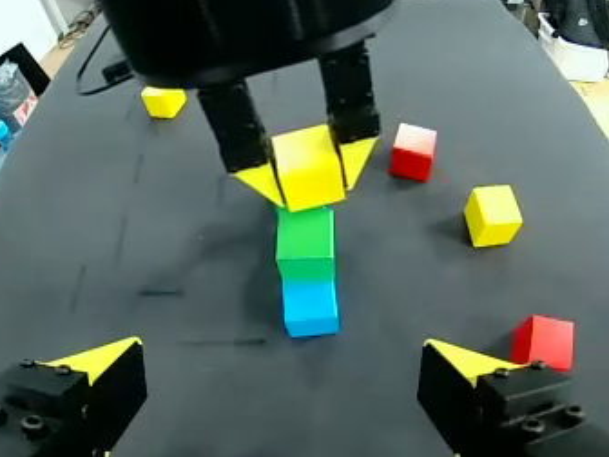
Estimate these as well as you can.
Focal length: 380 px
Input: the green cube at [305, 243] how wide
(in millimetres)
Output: 29 millimetres.
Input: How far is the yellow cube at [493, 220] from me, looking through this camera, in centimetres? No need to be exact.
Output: 22 centimetres.
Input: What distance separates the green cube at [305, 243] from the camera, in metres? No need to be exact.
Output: 0.20 metres.
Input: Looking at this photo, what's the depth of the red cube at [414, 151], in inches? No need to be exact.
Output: 10 inches.
